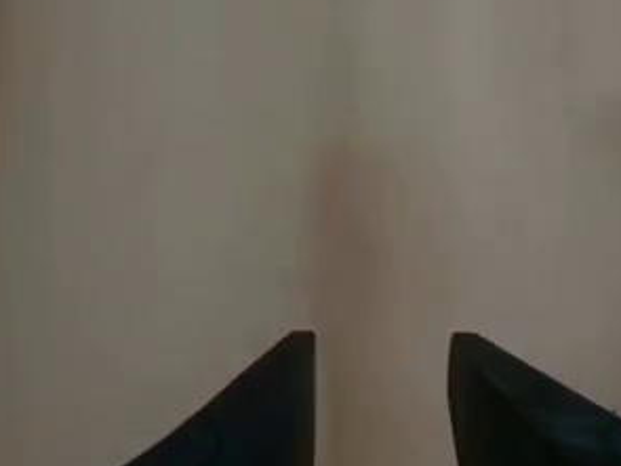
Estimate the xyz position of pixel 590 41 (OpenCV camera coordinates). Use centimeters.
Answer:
(9.9, -6.8, 24.0)

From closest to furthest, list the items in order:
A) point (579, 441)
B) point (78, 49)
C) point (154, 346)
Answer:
point (579, 441)
point (154, 346)
point (78, 49)

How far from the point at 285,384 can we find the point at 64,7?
0.205m

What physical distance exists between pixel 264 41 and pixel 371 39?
38 millimetres

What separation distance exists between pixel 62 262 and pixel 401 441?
4.80 inches

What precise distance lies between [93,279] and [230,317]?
0.046m

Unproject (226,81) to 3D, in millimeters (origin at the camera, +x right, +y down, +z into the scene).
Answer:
(-29, -52, 237)

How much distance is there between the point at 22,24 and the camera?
242mm

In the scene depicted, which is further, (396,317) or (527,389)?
(396,317)

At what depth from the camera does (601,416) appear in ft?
0.246

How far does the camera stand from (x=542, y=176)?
0.228 metres

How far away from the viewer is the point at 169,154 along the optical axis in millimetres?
230

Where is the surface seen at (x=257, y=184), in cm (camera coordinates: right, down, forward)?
(-1.7, -1.6, 22.8)

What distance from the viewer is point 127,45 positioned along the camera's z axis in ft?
0.787

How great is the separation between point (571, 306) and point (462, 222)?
1.75 inches

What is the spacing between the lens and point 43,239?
22.4 cm

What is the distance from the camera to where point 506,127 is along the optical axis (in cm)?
23.2

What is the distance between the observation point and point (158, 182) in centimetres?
22.8

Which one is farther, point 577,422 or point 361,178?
point 361,178

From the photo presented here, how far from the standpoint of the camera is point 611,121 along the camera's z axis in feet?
0.764

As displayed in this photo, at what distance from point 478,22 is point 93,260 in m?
0.156

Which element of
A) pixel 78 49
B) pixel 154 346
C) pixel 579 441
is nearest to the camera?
pixel 579 441

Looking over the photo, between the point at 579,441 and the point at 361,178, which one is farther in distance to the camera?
the point at 361,178
